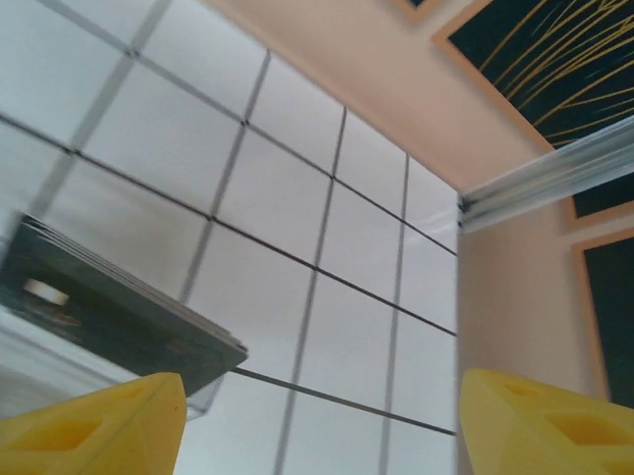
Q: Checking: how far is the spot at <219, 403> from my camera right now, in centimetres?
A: Roughly 26.4 centimetres from the viewpoint.
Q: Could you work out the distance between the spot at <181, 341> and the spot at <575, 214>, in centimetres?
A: That's roughly 48.1 centimetres.
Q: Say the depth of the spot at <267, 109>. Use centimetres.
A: Somewhere near 37.3 centimetres.
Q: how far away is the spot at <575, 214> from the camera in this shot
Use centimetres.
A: Approximately 47.3 centimetres.
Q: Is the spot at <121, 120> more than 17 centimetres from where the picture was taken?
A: Yes.
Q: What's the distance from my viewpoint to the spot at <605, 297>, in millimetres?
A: Close to 408 millimetres.
